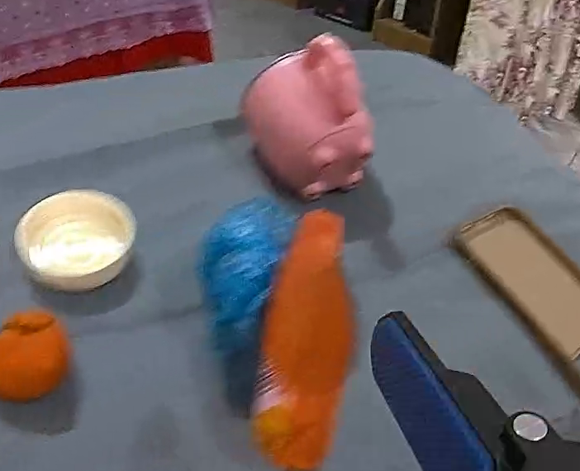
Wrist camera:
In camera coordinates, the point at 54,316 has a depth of 0.228 meters.
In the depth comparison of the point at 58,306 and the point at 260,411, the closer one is the point at 260,411.
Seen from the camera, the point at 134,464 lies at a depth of 0.184 meters.
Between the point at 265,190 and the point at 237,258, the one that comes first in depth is the point at 237,258.
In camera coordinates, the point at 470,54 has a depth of 1.193 meters.
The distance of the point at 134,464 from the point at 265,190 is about 0.195 meters.
